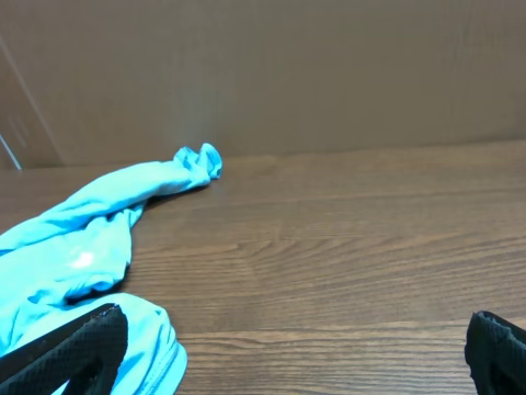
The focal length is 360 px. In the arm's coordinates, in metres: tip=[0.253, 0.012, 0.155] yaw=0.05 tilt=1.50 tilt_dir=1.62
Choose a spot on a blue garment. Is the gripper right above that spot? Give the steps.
Blue garment: pixel (58, 258)
Spot straight below the gripper: below the picture
Error right in the picture ≈ -0.260 m
Error up in the picture ≈ 0.224 m
Picture right, in the arm's axes = (cos(yaw), sin(yaw)) = (cos(0.05), sin(0.05)) = (0.999, 0.050)
Picture up, in the arm's axes = (-sin(yaw), cos(yaw)) = (-0.050, 0.999)
Move = error right × picture right + error up × picture up = -0.260 × (0.999, 0.050) + 0.224 × (-0.050, 0.999) = (-0.271, 0.211) m
Target = tip + move = (0.253, 0.012) + (-0.271, 0.211) = (-0.018, 0.223) m
Length of the move = √((-0.271)² + 0.211²) = 0.343 m
Lined up (within 0.02 m)? 0.343 ≥ 0.02, so no
